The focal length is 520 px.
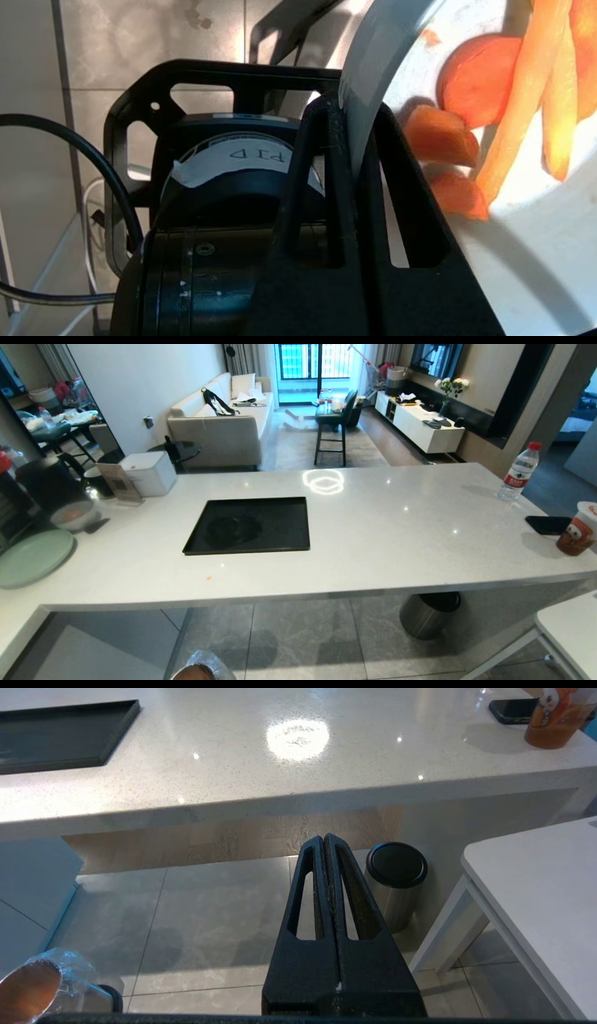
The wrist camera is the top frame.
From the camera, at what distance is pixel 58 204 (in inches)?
38.74

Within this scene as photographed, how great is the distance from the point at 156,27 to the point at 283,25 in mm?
258

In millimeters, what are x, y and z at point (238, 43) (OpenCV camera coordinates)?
(-128, -261, 1067)

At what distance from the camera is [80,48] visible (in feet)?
3.381

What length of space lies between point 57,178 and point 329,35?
1.892 feet

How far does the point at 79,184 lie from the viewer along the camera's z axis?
1131 millimetres

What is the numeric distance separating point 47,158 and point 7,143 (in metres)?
0.171

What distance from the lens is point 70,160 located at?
3.475ft

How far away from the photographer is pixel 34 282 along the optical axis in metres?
0.858

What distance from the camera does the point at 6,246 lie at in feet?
2.493

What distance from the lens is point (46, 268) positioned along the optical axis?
917 mm

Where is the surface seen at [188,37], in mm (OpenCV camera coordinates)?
(-229, -269, 1050)

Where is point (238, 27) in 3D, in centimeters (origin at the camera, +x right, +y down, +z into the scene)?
(-12.6, -29.1, 105.5)

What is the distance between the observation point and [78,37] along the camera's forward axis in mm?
1021

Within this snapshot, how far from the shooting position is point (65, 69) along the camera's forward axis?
1.039 metres
